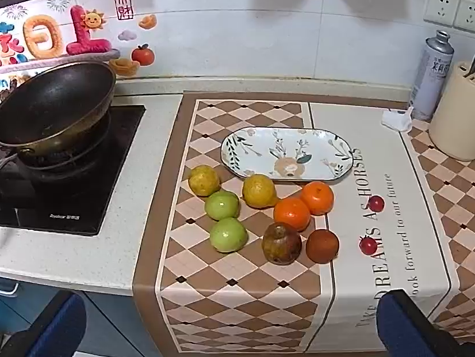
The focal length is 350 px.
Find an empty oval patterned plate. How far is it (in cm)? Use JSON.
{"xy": [287, 155], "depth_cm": 74.9}
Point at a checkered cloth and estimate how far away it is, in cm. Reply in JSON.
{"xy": [245, 304], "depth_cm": 56.4}
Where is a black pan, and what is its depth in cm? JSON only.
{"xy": [53, 111], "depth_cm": 78.4}
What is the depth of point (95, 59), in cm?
86.7
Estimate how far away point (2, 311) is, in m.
0.842
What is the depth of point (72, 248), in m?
0.610
